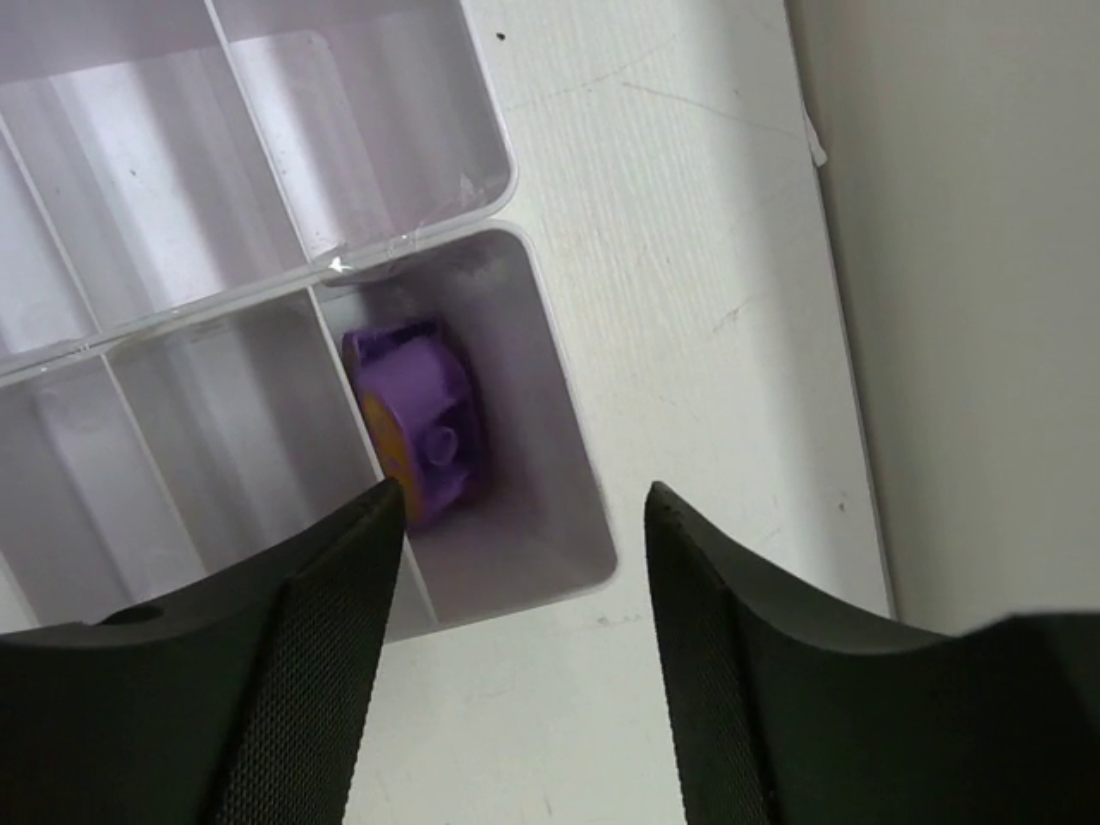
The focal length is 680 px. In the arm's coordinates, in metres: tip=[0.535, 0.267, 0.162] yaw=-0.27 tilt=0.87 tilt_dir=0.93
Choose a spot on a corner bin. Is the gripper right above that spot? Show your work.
Corner bin: at (550, 413)
Spot straight below the gripper: (445, 456)
Offset right in the picture ≈ 0.017 m
Offset up in the picture ≈ 0.016 m
Picture right, in the arm's axes = (cos(yaw), sin(yaw)) = (cos(-0.27), sin(-0.27)) = (0.964, -0.267)
Picture up, in the arm's axes = (-sin(yaw), cos(yaw)) = (0.267, 0.964)
Move = offset right × picture right + offset up × picture up = 0.017 × (0.964, -0.267) + 0.016 × (0.267, 0.964) = (0.021, 0.011) m
Target = tip + move = (0.535, 0.267) + (0.021, 0.011) = (0.556, 0.278) m
Distance to move = √(0.021² + 0.011²) = 0.024 m
Lined up (within 0.02 m)? 0.024 ≥ 0.02, so no
